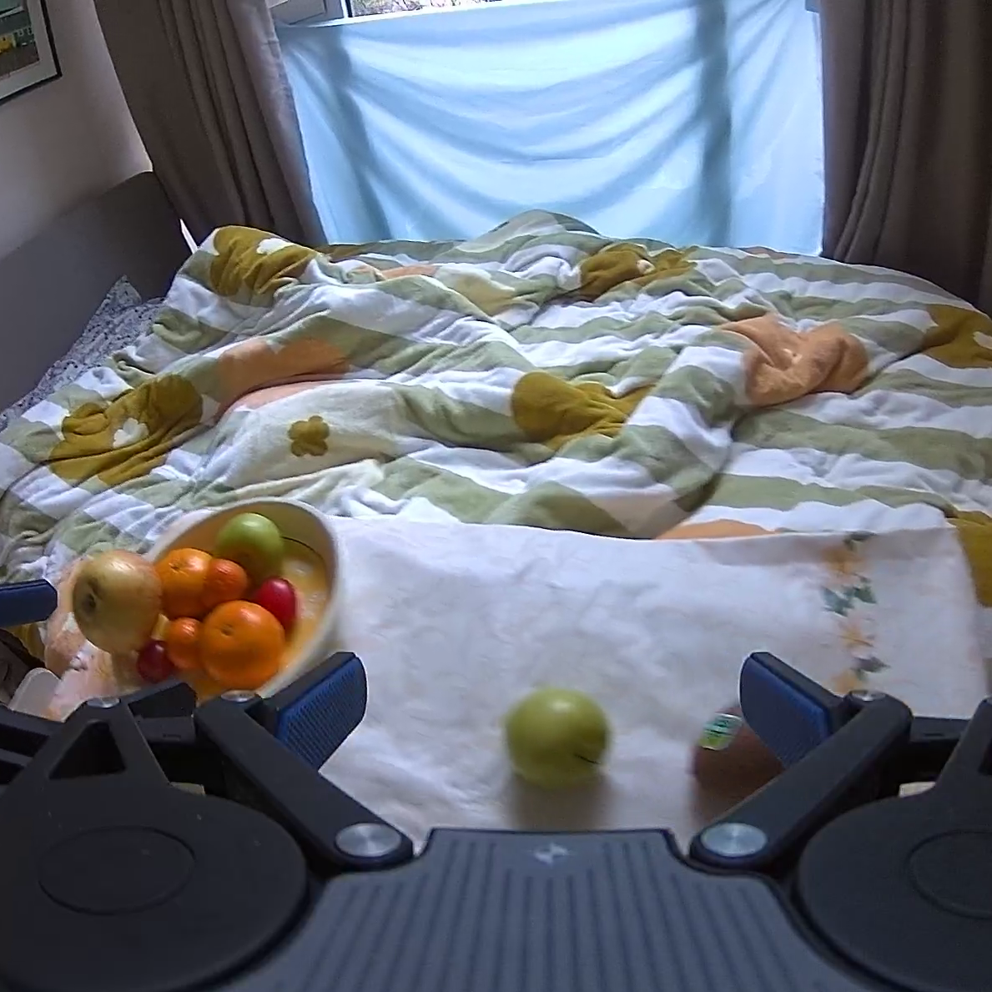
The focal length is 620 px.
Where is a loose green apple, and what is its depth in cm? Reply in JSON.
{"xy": [556, 735], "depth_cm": 28.3}
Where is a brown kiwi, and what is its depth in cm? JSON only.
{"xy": [724, 755], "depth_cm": 27.3}
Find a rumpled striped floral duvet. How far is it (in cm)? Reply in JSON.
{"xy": [541, 375], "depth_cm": 79.8}
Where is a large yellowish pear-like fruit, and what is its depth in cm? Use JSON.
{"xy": [117, 600], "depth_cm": 32.3}
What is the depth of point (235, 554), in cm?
39.5
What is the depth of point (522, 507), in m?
0.63
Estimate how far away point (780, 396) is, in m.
0.79
